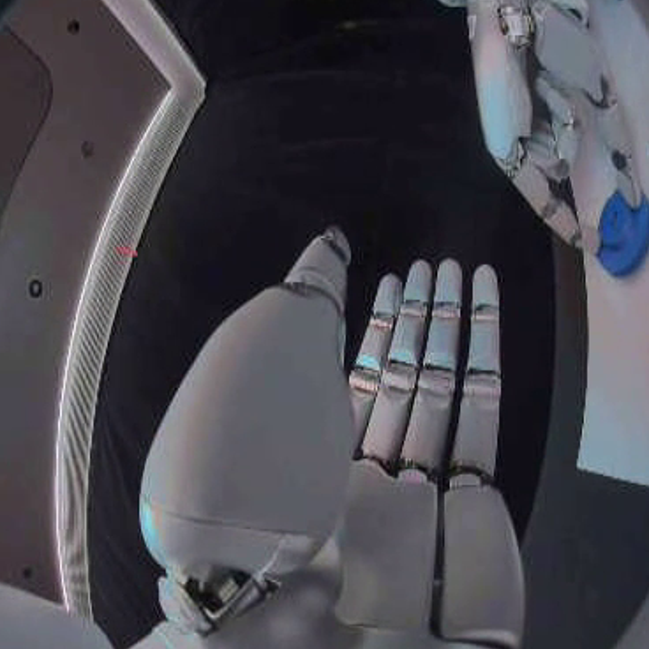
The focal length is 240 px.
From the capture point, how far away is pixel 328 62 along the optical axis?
99.5 centimetres

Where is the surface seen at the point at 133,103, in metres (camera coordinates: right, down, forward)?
(-1.211, -1.144, 0.965)

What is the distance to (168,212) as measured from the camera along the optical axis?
99.9 centimetres

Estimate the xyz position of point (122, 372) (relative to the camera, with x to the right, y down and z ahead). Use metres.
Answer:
(-0.873, 0.175, 0.806)

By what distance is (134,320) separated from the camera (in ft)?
2.832

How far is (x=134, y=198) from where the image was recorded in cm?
101.0

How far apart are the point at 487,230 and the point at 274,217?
680 millimetres

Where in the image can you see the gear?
(621, 231)

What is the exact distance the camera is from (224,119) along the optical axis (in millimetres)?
1104

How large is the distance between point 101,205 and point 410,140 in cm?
153.4

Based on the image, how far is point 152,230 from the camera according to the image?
100.4 centimetres

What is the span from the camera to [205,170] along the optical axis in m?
1.004

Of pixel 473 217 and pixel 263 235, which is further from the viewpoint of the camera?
pixel 263 235

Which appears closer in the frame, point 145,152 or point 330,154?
point 330,154

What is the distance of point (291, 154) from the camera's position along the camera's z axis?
2.826ft

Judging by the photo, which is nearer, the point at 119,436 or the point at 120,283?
the point at 119,436

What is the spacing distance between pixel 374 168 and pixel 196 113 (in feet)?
4.534

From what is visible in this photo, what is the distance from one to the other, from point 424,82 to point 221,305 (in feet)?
3.727
